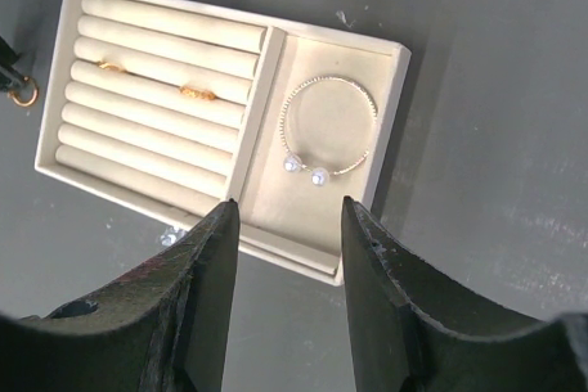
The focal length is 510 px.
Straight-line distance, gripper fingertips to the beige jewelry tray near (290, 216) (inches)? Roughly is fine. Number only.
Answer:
6
